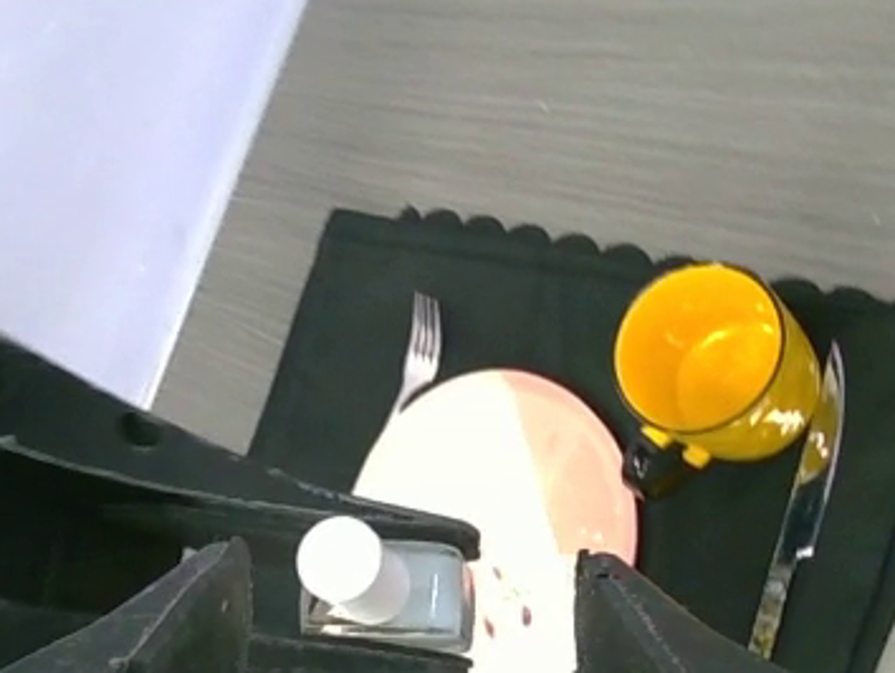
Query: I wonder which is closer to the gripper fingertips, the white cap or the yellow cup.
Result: The white cap.
